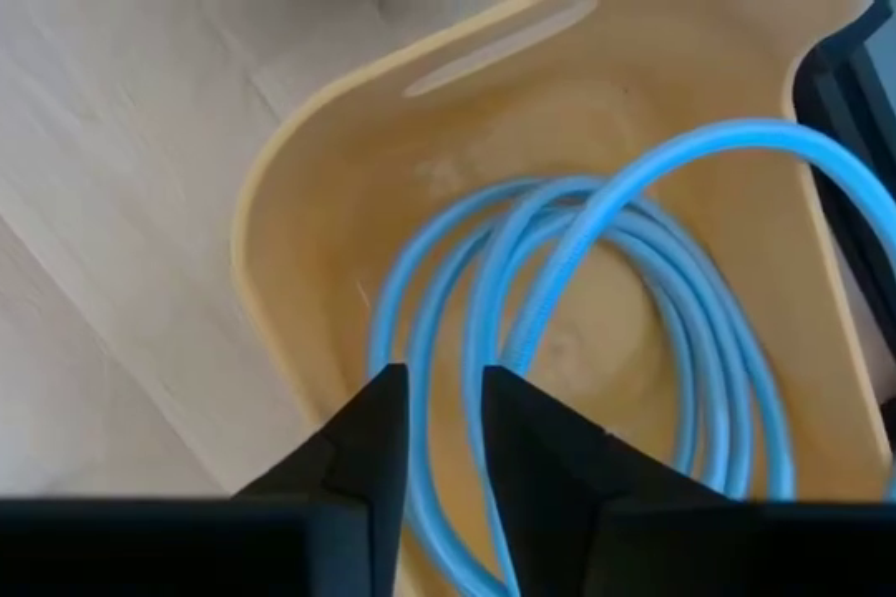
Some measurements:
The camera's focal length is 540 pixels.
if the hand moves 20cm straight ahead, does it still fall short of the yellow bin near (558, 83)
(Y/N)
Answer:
N
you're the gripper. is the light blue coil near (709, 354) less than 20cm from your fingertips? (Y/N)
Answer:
Y
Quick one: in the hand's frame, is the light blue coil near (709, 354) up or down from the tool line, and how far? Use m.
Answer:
Down 0.028m
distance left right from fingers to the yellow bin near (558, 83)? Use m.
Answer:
Right 0.041m
